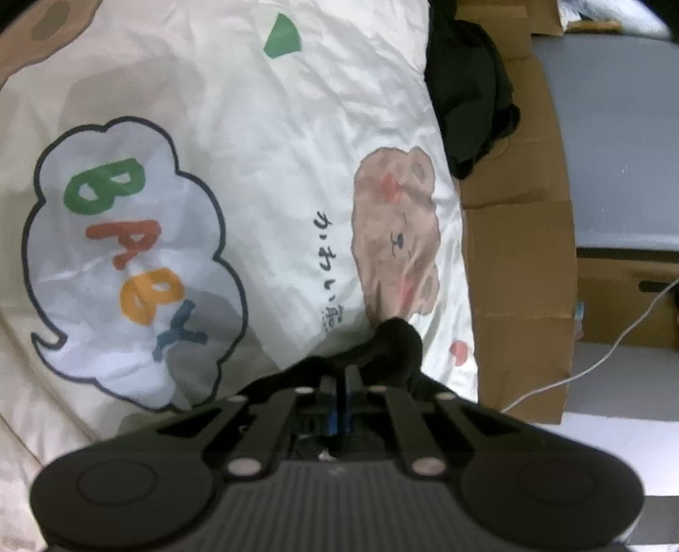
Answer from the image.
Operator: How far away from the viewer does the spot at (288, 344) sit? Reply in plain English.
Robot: Somewhere near 23.3 centimeters.
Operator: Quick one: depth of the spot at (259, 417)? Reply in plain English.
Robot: The camera is 8.3 centimeters from the spot at (259, 417).
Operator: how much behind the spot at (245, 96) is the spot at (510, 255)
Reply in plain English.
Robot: 33.5 centimeters behind.
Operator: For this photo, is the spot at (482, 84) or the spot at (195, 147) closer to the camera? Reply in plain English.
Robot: The spot at (195, 147), it seems.
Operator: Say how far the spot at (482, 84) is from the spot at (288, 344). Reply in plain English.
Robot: They're about 47.9 centimeters apart.
